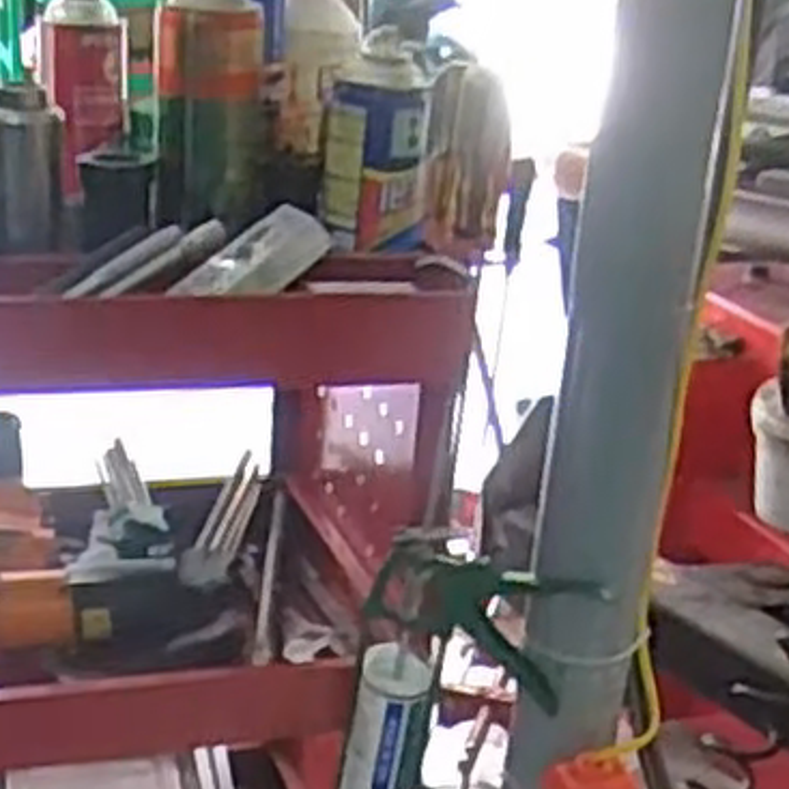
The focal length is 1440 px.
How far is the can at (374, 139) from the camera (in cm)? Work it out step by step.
Opposite edges: (386, 27), (369, 252)
True span ≈ 13.8 cm
Apparent span = √((386 - 369)² + (252 - 27)²) = 226 px
Distance = focal length · true span / apparent span = 1440 · 13.8 / 226 = 87.9 cm
